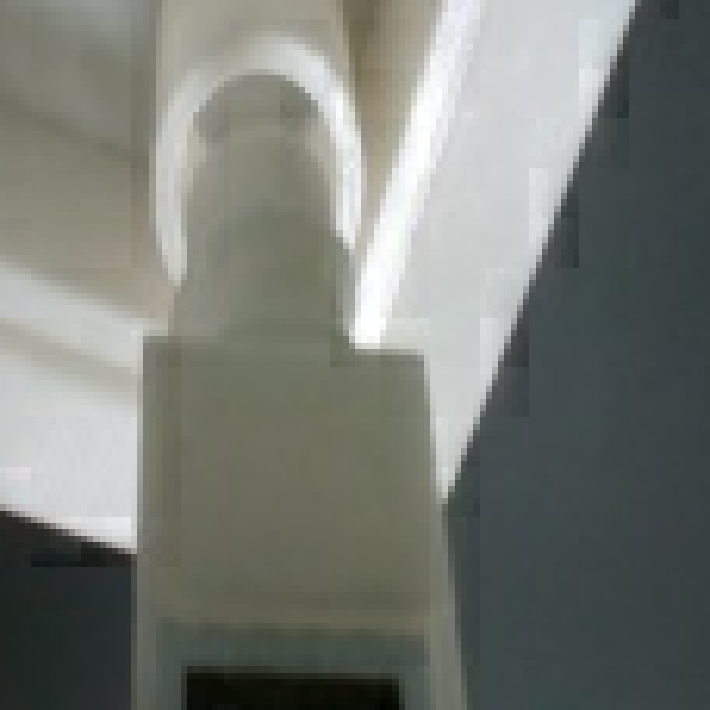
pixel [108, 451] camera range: 0.16 m
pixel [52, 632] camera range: 0.22 m
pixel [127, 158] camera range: 0.17 m
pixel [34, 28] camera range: 0.16 m
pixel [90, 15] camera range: 0.16 m
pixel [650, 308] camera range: 0.21 m
